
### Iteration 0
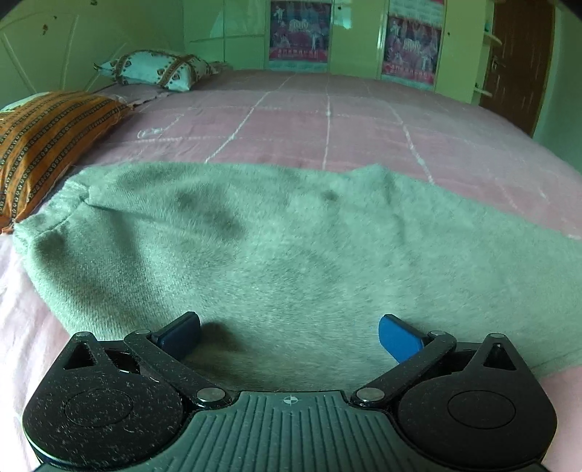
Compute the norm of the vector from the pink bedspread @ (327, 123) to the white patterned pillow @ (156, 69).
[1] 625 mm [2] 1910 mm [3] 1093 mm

[1]

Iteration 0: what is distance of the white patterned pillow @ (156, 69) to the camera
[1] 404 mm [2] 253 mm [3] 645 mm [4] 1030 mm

[3]

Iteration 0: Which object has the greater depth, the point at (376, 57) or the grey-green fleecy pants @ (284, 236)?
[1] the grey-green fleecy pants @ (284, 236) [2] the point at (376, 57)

[2]


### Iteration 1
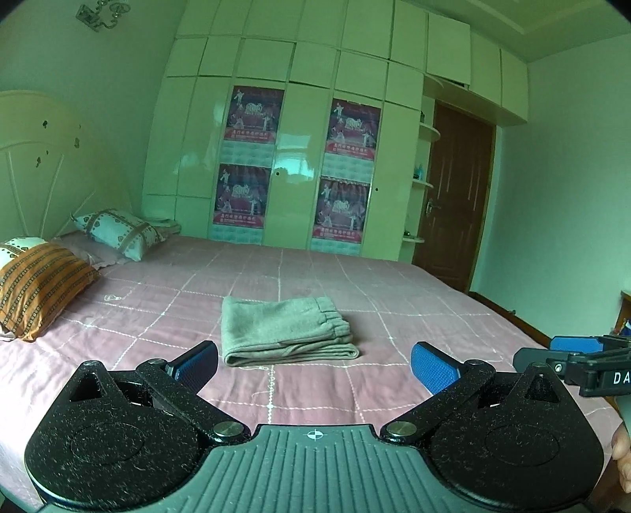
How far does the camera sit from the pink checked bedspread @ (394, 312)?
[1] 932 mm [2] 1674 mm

[1]

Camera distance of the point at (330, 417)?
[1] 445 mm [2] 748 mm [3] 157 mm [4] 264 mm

[1]

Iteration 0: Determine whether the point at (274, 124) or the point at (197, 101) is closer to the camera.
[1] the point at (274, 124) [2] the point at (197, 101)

[1]

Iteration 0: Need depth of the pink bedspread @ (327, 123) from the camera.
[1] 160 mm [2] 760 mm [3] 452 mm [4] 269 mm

[3]

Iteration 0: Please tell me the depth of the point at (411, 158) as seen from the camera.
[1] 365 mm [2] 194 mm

[1]

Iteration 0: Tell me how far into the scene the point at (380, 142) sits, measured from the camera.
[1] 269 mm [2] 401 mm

[2]

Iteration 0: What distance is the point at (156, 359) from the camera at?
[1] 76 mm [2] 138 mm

[1]

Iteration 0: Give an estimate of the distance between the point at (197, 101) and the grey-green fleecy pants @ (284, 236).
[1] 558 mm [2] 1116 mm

[1]

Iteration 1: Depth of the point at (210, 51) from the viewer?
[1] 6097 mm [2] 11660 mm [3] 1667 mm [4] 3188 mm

[3]

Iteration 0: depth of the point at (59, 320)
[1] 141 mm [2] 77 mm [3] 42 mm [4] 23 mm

[1]

